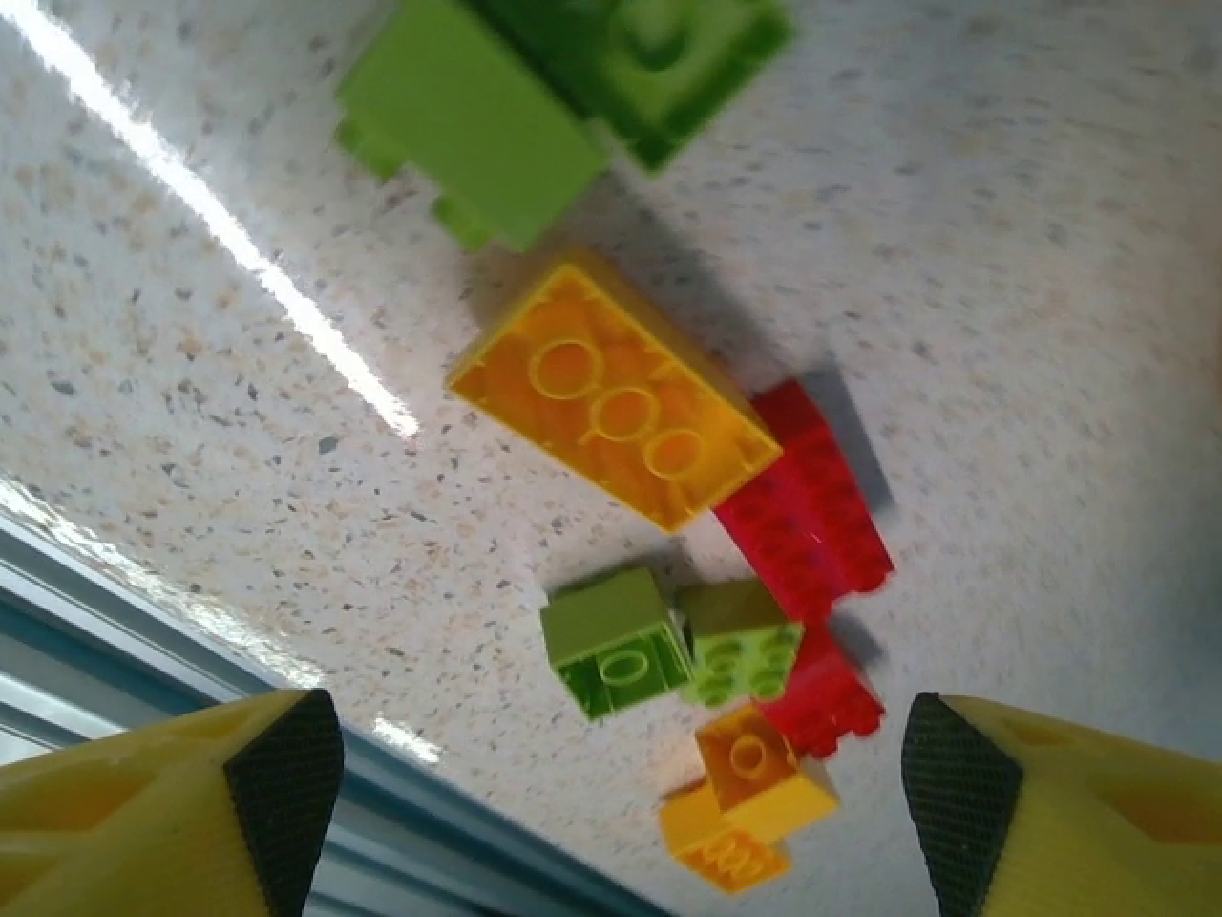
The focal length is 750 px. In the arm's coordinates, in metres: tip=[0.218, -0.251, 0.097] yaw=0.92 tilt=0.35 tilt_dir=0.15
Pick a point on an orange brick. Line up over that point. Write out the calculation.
Orange brick: at (611, 421)
Where the gripper would land: (538, 429)
Gap right in the image ≈ 0.015 m
Gap up in the image ≈ -0.003 m
Image right, in the arm's axes = (cos(yaw), sin(yaw)) = (cos(0.92), sin(0.92)) = (0.606, 0.796)
Image up, in the arm's axes = (-sin(yaw), cos(yaw)) = (-0.796, 0.606)
Move = gap right · image right + gap up · image up = 0.015 · (0.606, 0.796) + (-0.003) · (-0.796, 0.606) = (0.011, 0.010) m
Goal = tip + move = (0.218, -0.251) + (0.011, 0.010) = (0.229, -0.241) m
Length of the move = √(0.011² + 0.010²) = 0.015 m
Lined up before the move (within 0.02 m)? 0.015 < 0.02, so yes
